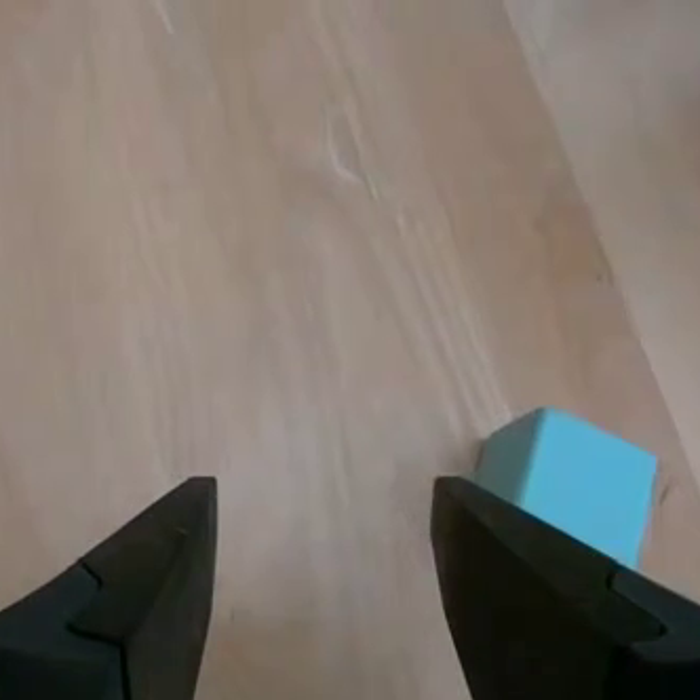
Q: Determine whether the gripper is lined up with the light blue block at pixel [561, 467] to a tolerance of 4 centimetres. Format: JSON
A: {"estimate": false}
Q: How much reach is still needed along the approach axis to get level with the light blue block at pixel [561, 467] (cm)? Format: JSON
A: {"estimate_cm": 3.8}
